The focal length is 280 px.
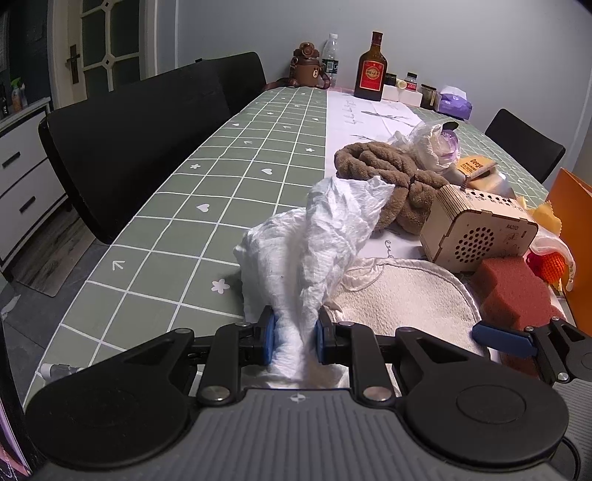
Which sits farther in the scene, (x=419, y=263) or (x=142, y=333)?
(x=419, y=263)

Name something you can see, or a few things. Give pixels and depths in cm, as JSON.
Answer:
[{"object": "white crumpled cloth", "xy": [326, 237], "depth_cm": 13.4}, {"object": "wooden radio", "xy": [477, 229], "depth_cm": 20.1}]

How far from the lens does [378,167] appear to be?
0.274 m

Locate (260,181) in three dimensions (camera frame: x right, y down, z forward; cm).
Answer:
(-4.5, -7.9, 32.8)

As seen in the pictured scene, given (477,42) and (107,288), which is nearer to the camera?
(107,288)

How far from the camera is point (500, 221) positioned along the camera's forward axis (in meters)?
0.194

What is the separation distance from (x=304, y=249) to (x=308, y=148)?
32.9cm

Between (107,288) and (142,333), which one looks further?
(107,288)

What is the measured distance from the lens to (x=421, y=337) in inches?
3.35

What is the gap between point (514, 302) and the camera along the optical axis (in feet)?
0.556

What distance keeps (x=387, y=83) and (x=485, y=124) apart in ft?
1.721

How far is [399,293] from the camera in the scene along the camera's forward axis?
209 mm

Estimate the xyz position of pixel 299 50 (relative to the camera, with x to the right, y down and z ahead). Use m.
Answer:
(0.006, -0.710, 0.819)

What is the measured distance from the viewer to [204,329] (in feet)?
0.578

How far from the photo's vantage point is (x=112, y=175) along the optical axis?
0.248 metres

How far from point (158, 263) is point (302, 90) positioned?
816 millimetres

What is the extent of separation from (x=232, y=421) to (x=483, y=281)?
237 millimetres

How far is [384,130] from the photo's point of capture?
1.832 ft
